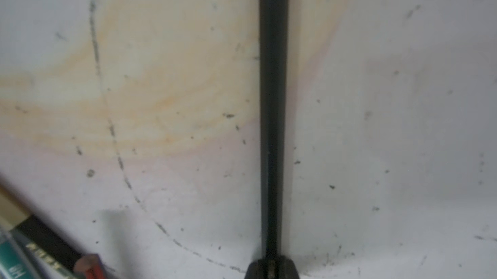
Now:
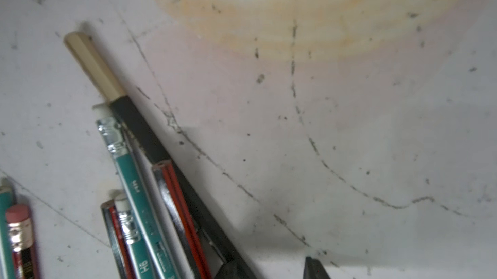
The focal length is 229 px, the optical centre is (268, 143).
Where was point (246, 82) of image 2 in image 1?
[77, 176]
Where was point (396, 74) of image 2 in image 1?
[225, 167]
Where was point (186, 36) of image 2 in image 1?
out of view
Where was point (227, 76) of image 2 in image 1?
[54, 171]
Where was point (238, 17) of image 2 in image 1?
[48, 118]
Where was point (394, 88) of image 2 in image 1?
[226, 179]
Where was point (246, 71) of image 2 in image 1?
[74, 167]
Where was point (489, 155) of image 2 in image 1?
[325, 231]
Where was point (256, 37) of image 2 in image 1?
[74, 136]
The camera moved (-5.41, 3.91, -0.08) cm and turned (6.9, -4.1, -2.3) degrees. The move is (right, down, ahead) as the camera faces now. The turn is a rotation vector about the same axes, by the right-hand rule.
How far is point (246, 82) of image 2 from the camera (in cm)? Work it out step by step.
In image 1: (77, 176)
Lens distortion: small
With the camera's turn undone = (77, 176) rotated by (-6.9, 4.1, 2.3) degrees = (98, 195)
Shift in x = 98 - 246 = -148 px
Pixels from centre = 98 - 268 = -170 px
Depth = (focal length · move right - pixels from centre · move ahead) / shift = (229 · (-5.41) - (-170) · (-0.08)) / (-148) = (-1238.89 - 13.6) / (-148) = -1252.49 / (-148) = 8.5 cm
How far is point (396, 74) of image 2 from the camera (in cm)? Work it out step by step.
In image 1: (225, 167)
Lens distortion: small
With the camera's turn undone = (225, 167) rotated by (-6.9, 4.1, 2.3) degrees = (240, 194)
Shift in x = 240 - 396 = -156 px
Pixels from centre = 240 - 268 = -28 px
Depth = (focal length · move right - pixels from centre · move ahead) / shift = (229 · (-5.41) - (-28) · (-0.08)) / (-156) = (-1238.89 - 2.24) / (-156) = -1241.13 / (-156) = 8.0 cm
